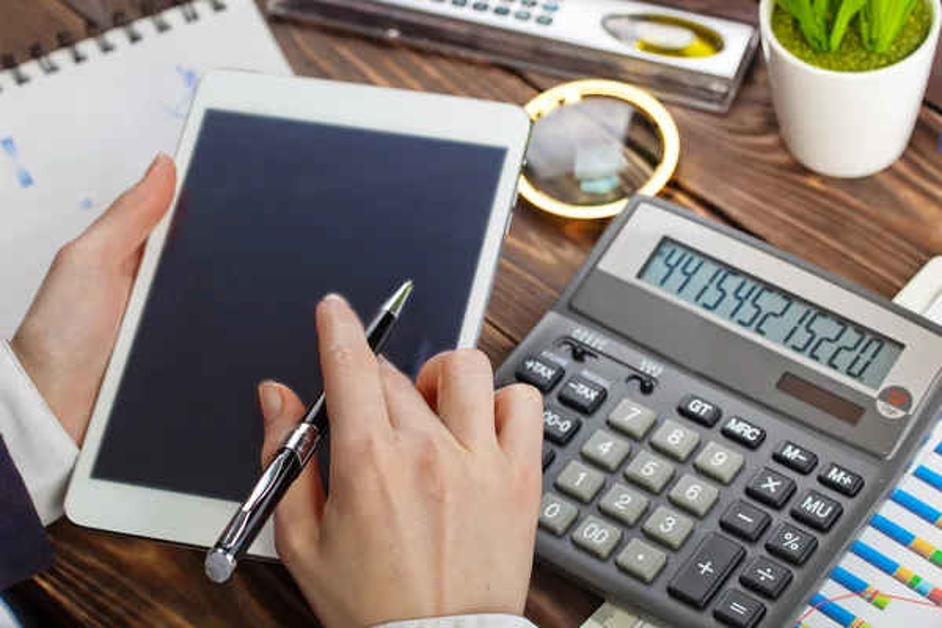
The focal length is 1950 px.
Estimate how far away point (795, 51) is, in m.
0.73
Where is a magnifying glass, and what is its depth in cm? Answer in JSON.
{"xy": [597, 148], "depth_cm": 78.5}
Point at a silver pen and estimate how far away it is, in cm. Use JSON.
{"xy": [289, 460], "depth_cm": 64.2}
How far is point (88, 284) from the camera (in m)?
0.74
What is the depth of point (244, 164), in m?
0.76
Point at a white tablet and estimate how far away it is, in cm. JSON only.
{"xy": [273, 270], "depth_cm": 73.7}
